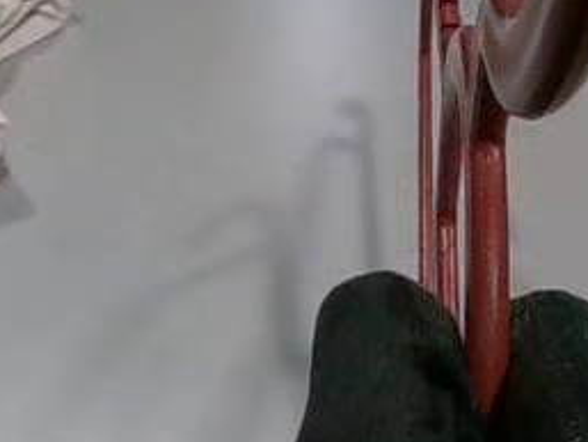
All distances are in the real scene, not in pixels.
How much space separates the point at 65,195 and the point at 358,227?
96mm

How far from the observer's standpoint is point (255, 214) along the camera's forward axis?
29.4cm

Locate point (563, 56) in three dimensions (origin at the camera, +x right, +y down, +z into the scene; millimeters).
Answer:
(19, -11, 62)

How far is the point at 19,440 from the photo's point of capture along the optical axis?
0.724 ft

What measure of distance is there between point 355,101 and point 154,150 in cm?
7.9

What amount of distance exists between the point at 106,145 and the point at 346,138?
0.08 meters

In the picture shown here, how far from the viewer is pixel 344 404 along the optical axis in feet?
0.24

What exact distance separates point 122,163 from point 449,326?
251mm

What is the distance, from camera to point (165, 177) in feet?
1.03

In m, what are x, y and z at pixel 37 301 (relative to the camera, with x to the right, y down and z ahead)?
(-0.070, 0.023, 0.263)

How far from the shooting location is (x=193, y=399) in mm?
229

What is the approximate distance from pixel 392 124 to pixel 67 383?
156mm

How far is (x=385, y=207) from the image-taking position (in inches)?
11.54

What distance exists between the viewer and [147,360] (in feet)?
0.79

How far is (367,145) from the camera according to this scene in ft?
1.07

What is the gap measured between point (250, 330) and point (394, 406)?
18.1 cm

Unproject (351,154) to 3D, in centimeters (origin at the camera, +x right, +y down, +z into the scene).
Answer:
(2.1, -2.2, 32.0)

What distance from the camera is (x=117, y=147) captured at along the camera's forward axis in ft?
1.08
